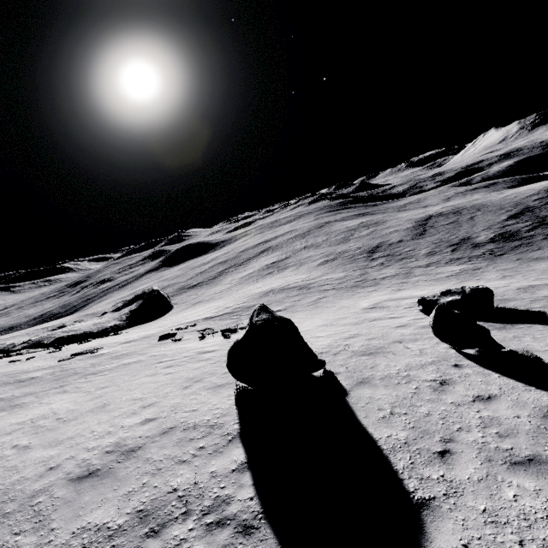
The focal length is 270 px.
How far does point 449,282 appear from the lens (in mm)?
23438

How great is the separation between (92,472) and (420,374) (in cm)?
916

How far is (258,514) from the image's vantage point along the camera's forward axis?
4.80 meters

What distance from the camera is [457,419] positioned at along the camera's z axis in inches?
243

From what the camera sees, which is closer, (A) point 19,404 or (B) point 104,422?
(B) point 104,422

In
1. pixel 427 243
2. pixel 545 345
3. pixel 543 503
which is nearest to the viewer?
pixel 543 503

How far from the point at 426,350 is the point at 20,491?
1244 cm

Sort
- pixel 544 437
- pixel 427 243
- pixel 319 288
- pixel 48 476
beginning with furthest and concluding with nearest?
pixel 427 243, pixel 319 288, pixel 48 476, pixel 544 437

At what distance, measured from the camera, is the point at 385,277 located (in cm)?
2894

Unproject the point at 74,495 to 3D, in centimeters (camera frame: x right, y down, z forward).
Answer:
(-439, 486, 601)

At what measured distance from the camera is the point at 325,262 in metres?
44.5

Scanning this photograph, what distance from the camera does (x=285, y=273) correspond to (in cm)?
4619

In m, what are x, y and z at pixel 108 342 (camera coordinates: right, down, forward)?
(-14.98, 6.15, 24.77)

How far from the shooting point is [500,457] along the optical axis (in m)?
5.06

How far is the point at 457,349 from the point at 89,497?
11.6 metres

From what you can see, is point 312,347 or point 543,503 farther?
point 312,347

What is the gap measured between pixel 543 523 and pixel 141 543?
6246 millimetres

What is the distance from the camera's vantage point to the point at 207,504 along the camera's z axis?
5.17 metres

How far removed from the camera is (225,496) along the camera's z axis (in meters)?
5.28

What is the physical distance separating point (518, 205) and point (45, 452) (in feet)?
192

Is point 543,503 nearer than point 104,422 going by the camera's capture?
Yes

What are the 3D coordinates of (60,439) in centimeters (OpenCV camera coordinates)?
(-646, 501, 829)

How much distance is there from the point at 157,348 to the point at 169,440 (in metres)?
11.9
